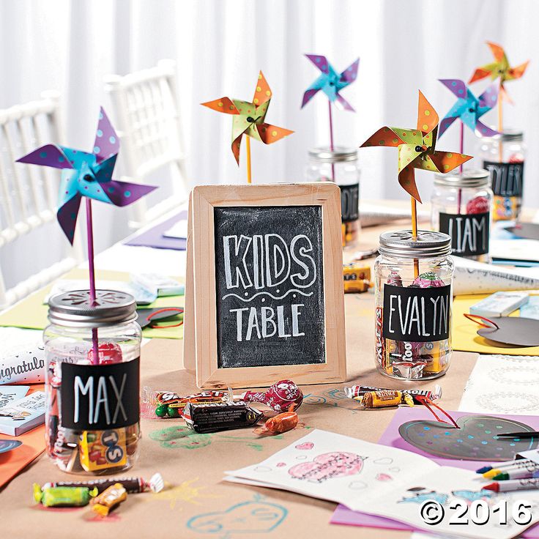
[INFO] the jar filled with sweets at (93, 382) length: 14.0 cm.
[INFO] required jaw opening for the purple pinwheel stick at (87, 186): 10.6 cm.
[INFO] estimated width of the jar filled with sweets at (93, 382): 7.0 cm.
[INFO] closest between the jar filled with sweets at (93, 382) and the orange pinwheel at (418, 147): The jar filled with sweets.
